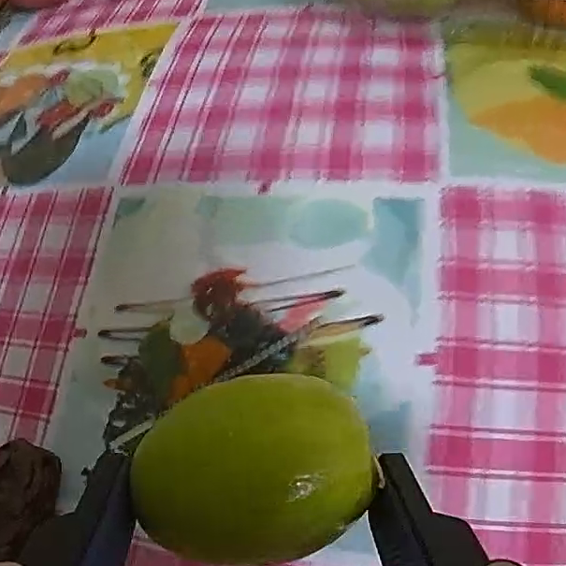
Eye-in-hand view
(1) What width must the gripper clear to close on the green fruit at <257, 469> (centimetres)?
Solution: 4.7
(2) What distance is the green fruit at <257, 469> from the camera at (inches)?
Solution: 3.9
